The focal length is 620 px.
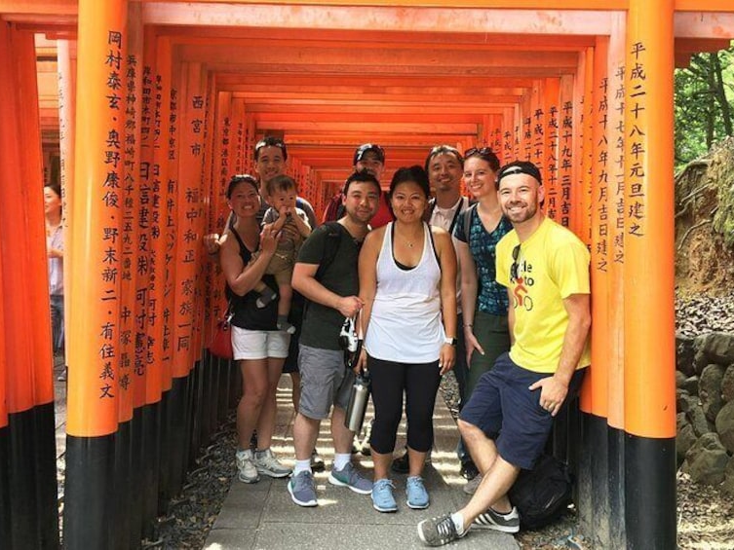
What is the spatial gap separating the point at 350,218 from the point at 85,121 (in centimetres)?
165

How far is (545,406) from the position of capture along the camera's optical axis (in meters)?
3.15

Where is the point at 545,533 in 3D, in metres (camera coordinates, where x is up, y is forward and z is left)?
(-1.49, 3.54, -1.03)

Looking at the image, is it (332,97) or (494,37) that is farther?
(332,97)

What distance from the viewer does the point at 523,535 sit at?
3.51 meters

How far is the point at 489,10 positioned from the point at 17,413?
3.02 metres

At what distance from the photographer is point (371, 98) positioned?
5.10 m

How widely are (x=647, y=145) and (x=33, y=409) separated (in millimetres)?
3254

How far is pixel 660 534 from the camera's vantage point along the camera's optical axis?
2.86 m

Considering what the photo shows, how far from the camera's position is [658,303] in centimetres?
282

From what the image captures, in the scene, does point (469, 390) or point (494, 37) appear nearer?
point (494, 37)

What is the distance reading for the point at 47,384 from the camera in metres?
3.21

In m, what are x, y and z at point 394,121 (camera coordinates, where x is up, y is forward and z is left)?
(1.55, 6.21, -0.28)

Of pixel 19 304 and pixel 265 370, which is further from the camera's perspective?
pixel 265 370

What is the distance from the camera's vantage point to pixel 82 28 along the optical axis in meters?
2.67

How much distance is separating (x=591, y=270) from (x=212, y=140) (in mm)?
2792

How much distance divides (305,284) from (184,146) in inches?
46.4

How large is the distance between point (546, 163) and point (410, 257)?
49.4 inches

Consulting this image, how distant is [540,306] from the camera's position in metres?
3.18

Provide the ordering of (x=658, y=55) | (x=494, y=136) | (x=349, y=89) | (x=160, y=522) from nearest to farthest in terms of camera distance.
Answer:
(x=658, y=55), (x=160, y=522), (x=349, y=89), (x=494, y=136)

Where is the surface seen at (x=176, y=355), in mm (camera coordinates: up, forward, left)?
(-505, 3860, 1187)

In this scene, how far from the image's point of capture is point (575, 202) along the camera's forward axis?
12.0 ft

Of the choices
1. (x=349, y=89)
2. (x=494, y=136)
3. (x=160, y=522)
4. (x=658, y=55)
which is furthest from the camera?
(x=494, y=136)
